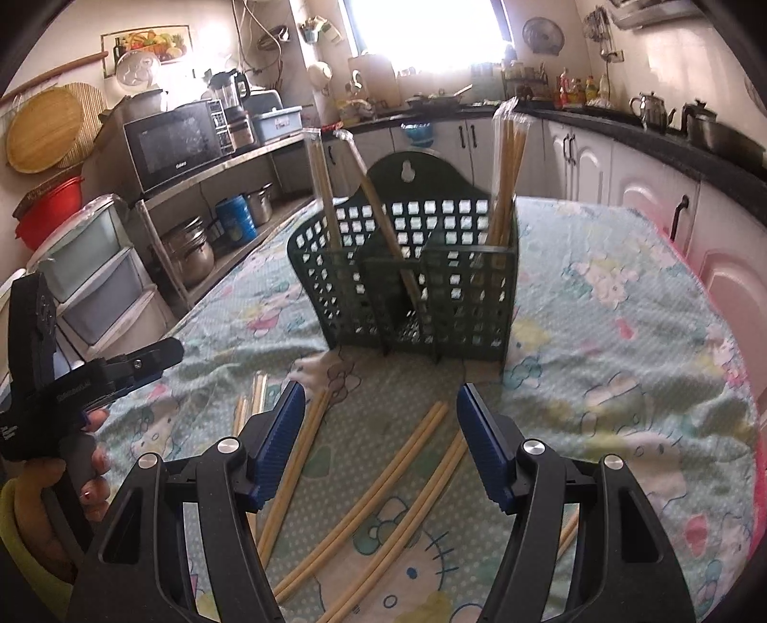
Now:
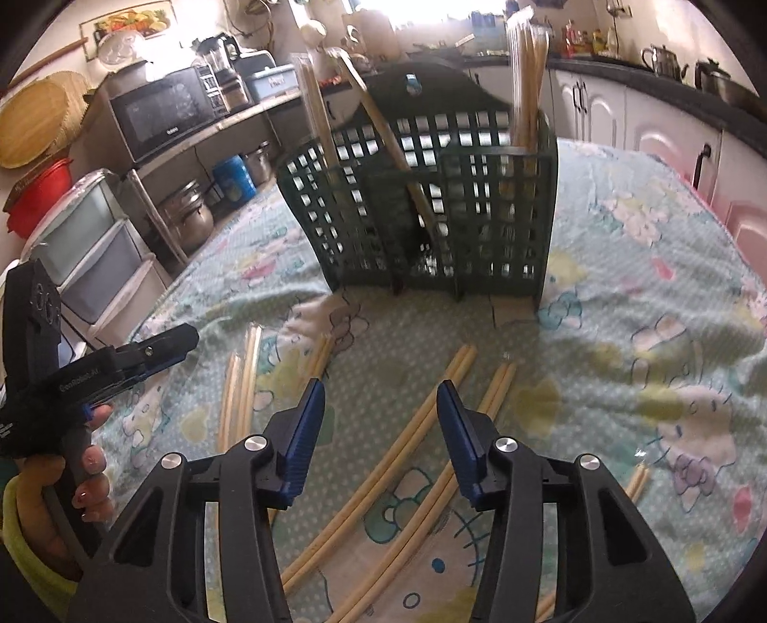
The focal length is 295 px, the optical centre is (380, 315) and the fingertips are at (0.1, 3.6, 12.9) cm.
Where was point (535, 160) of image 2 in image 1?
[503, 256]
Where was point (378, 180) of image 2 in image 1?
[374, 264]
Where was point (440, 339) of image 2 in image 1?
[418, 396]
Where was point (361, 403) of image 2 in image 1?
[353, 446]
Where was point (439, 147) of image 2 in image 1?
[427, 230]
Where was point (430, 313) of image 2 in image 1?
[412, 373]
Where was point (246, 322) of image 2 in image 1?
[253, 370]
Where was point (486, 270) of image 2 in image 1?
[459, 340]
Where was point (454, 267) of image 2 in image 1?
[433, 336]
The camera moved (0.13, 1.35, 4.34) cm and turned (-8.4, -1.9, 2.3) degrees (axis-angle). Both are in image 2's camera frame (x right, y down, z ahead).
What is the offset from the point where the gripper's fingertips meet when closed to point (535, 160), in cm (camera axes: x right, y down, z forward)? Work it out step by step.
Same point in image 1: (503, 256)
Lens distortion: too large to triangulate
Depth ≈ 11.8 cm
Right of the camera ≈ 7.7 cm
Down from the camera ≈ -7.8 cm
Offset = (right, down, depth) - fingertips = (7.7, -7.8, 11.8) - (0.1, 3.6, 12.9) = (7.6, -11.4, -1.1) cm
Between the fingers? no
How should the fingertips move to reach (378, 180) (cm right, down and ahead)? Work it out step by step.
Same point in image 1: (374, 264)
Lens distortion: too large to triangulate
Depth ≈ 16.3 cm
Right of the camera ≈ -0.1 cm
Down from the camera ≈ -8.0 cm
Offset = (right, down, depth) - fingertips = (-0.1, -8.0, 16.3) - (0.1, 3.6, 12.9) = (-0.2, -11.6, 3.4) cm
Between the fingers? no
